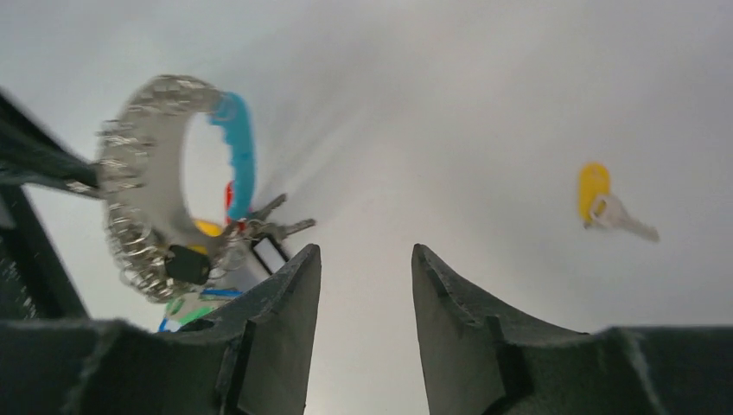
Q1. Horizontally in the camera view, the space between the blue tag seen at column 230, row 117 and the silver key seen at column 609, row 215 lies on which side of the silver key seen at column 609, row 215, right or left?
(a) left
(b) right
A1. a

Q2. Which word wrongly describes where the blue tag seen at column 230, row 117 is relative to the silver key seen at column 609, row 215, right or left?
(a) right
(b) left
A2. a

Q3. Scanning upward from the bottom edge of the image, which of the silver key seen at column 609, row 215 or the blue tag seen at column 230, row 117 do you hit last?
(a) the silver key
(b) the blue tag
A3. b

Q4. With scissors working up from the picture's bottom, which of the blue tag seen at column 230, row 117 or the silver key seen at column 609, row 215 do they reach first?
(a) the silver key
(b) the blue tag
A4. a

